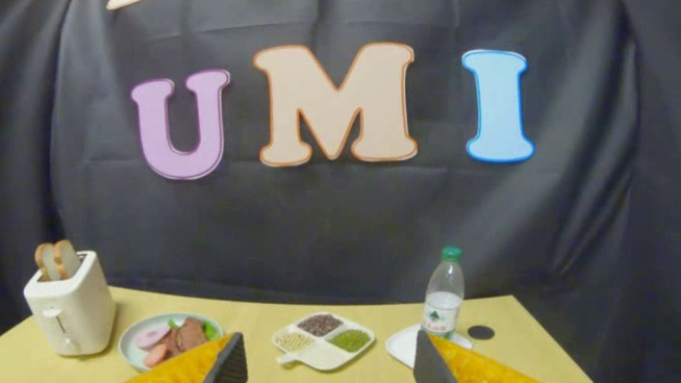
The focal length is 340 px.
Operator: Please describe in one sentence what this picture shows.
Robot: The picture shows a yellow table holding a toaster with bread, a plate of food, a divided dish of grains or beans and a bottle, in front of a dark curtain decorated with large letters, with a gripper's jaws at the bottom edge.
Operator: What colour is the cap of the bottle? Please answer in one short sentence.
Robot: The cap of the bottle is green.
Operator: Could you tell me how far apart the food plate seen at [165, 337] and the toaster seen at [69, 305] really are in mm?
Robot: 207
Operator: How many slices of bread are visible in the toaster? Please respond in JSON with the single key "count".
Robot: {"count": 2}
